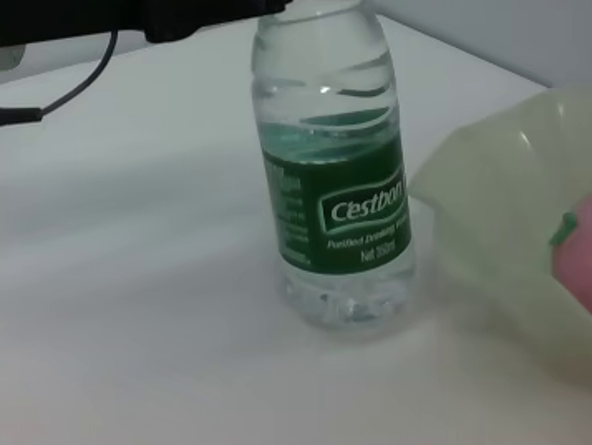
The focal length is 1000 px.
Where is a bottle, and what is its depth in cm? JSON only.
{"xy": [325, 93], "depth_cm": 40.7}
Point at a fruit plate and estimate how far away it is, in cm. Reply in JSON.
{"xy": [498, 185], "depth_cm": 47.7}
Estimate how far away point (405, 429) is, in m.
0.386
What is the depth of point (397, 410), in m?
0.396
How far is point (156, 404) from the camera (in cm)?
41.7
